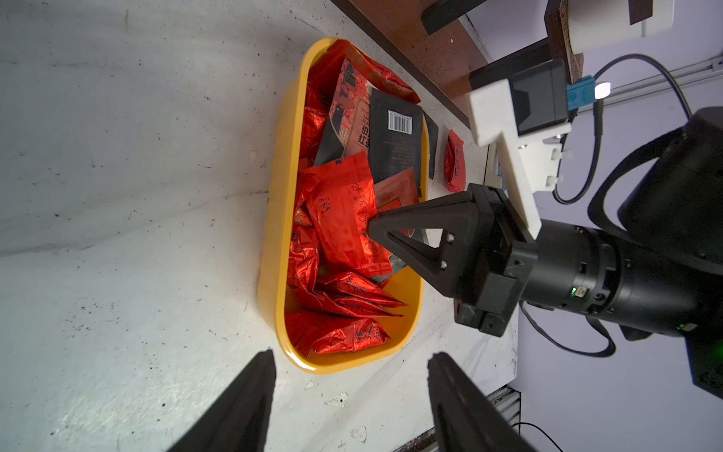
TCP advance needed to reach the red foil sachet at (325, 333) = 74mm
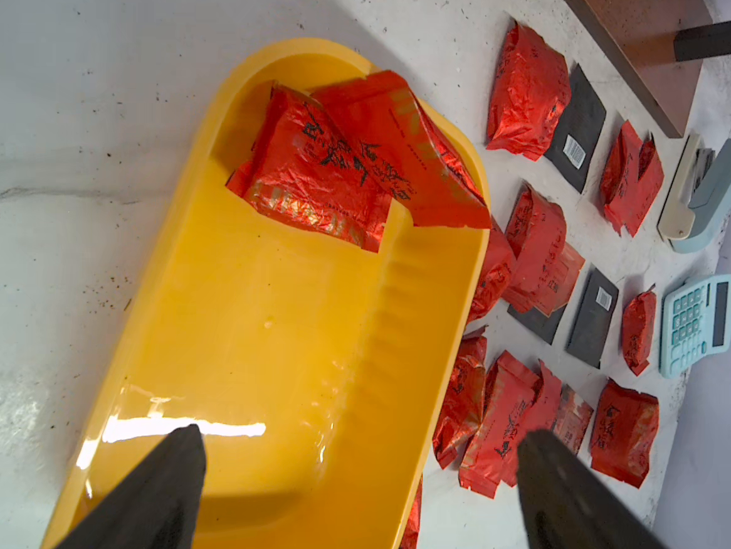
TCP advance needed to reach the red foil sachet at (303, 180) = 134mm
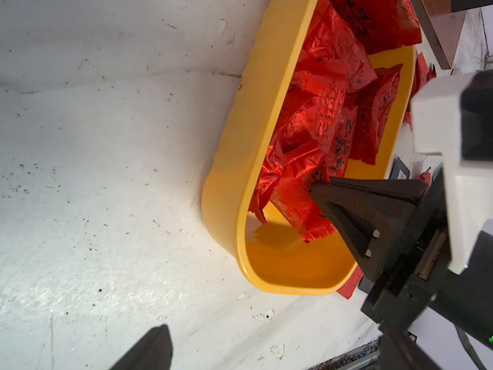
TCP advance needed to reach the shallow yellow plastic storage box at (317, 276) = 122mm
